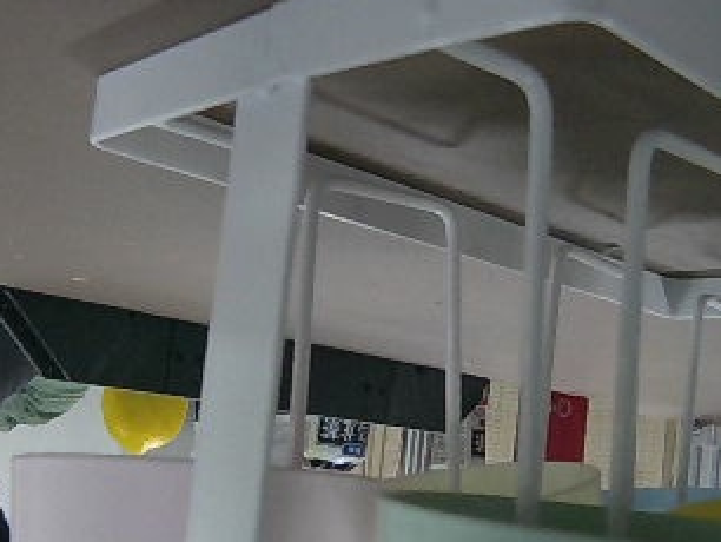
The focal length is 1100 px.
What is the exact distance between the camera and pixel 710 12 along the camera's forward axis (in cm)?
15.9

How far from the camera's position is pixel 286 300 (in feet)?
0.591

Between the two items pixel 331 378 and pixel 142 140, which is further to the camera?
pixel 331 378

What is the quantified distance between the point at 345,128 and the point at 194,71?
0.055m

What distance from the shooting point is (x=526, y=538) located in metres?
0.136

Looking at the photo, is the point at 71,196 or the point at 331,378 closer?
the point at 71,196

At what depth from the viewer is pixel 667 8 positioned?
5.99 inches

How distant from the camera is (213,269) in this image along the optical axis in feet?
1.545

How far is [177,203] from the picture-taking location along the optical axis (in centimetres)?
34.9

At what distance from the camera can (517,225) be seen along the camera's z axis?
0.334 meters

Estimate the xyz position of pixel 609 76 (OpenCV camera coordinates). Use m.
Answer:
(0.045, -0.035, 0.199)

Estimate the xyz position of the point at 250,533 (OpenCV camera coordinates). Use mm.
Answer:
(-17, 42, 172)

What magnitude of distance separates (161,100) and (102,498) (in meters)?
0.077

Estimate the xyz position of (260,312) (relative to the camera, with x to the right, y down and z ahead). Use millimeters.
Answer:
(-16, 7, 180)

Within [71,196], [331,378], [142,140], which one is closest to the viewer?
[142,140]

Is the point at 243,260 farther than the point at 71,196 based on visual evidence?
No

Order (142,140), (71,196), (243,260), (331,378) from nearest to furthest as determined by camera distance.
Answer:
(243,260) < (142,140) < (71,196) < (331,378)

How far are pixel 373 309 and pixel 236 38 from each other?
352 millimetres

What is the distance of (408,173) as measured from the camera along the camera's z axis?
0.946ft

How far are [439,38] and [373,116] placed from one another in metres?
0.086

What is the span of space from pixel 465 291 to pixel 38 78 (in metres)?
0.242

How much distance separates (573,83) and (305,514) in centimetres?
9.4

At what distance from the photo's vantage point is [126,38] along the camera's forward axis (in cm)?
21.2
